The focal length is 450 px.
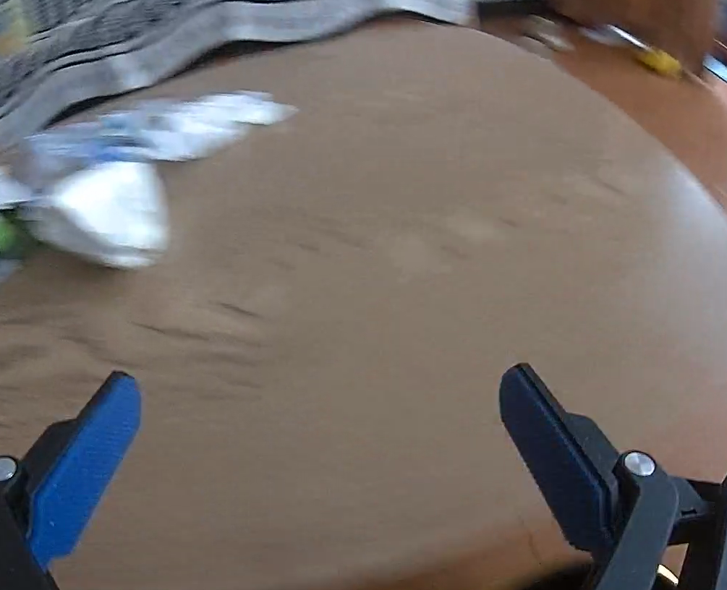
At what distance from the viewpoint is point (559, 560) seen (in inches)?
5.39

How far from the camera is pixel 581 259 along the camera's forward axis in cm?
22.7

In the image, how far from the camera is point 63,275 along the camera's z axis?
266mm

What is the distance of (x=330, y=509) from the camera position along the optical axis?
0.533 ft

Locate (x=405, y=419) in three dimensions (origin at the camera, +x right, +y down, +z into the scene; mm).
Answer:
(18, 54, 185)

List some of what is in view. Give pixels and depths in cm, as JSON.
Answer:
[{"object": "white crumpled wrapper", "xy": [111, 212], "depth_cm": 22.8}]

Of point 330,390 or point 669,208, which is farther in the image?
point 669,208

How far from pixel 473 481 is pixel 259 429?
3.71 inches

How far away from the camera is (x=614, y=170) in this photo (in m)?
0.272

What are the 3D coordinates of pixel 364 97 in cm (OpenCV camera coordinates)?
(0.4, -17.6, 37.1)

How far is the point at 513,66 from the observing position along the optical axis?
1.281ft

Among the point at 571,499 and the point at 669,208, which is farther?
the point at 669,208

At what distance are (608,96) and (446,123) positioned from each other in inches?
49.63

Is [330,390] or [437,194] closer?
[330,390]

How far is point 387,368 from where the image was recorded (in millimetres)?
202

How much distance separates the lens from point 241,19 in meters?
0.838

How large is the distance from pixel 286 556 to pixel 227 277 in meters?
0.158

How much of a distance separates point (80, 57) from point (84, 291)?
0.891m
